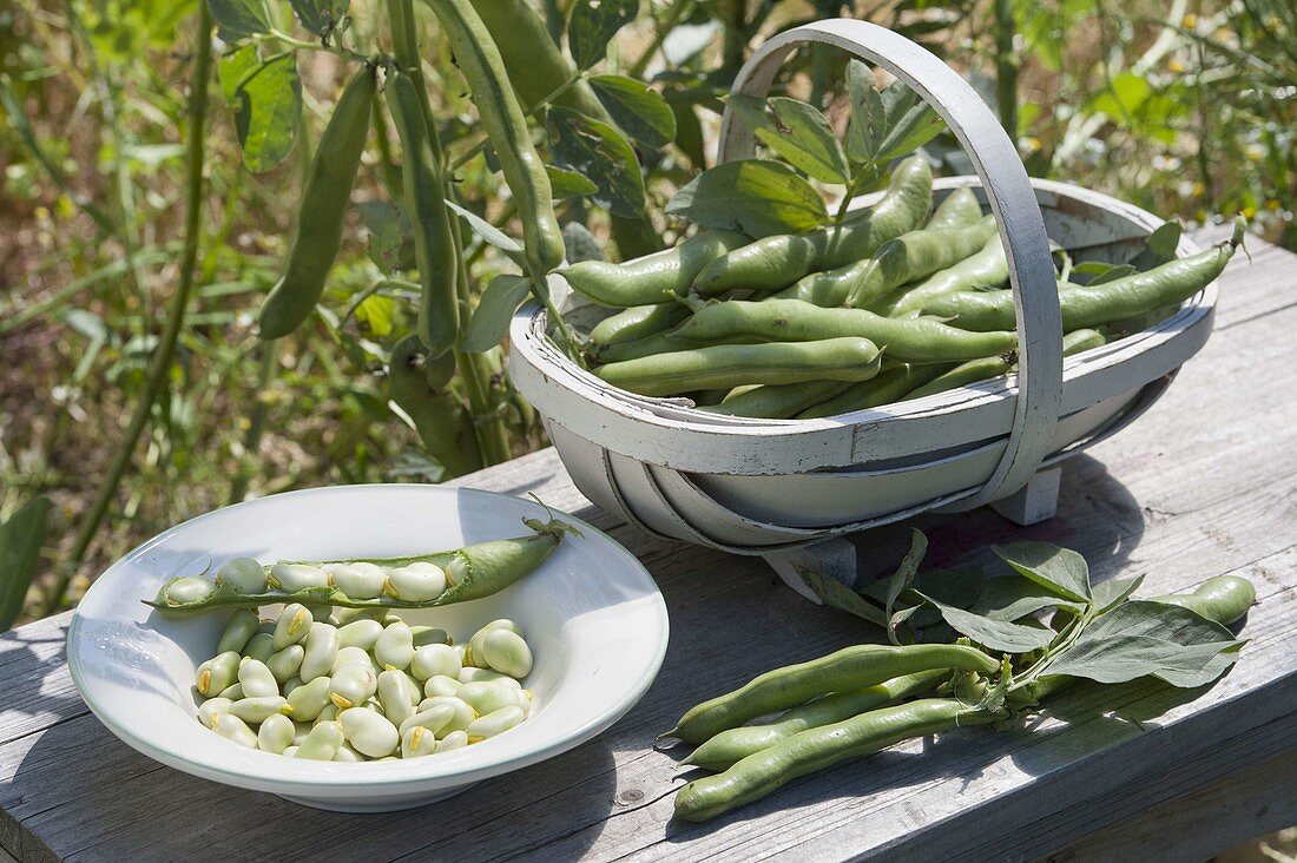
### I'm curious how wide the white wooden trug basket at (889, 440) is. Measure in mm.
194

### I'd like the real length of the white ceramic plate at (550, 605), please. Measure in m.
0.226

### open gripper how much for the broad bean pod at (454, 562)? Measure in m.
0.019

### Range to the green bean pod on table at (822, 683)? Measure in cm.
80.6

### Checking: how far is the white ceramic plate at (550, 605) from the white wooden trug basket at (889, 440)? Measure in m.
0.147

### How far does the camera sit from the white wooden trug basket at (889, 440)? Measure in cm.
81.3

